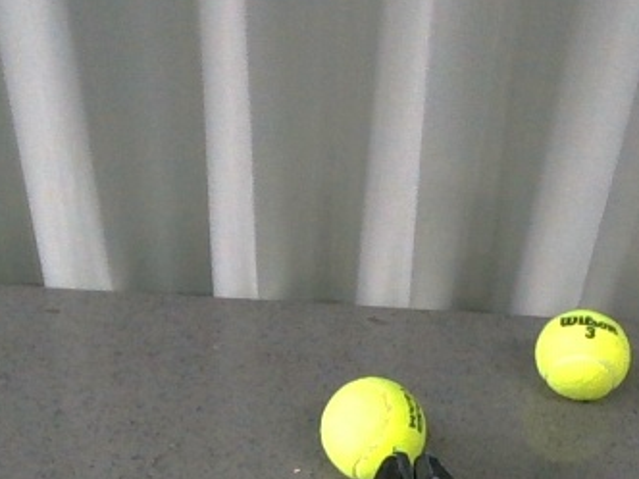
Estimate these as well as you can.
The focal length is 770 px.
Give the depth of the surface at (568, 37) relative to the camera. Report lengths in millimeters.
Around 595 mm.
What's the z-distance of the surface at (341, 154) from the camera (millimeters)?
About 639 mm.
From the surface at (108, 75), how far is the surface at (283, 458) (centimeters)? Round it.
Just about 33 cm.
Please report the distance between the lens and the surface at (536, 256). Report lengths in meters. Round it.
0.67 m.
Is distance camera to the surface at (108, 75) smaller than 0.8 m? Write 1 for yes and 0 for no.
1
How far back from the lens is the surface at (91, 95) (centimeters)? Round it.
62 cm or so.
